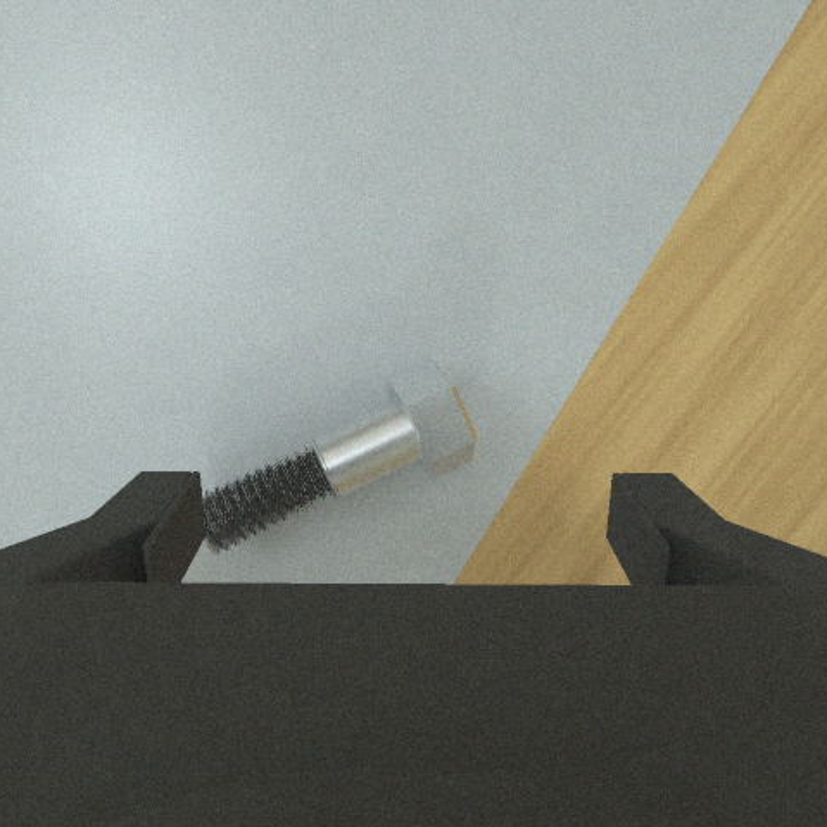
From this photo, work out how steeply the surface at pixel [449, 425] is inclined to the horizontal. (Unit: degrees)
0
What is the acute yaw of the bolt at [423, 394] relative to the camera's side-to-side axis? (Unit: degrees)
24
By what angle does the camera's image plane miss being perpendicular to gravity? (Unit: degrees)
13
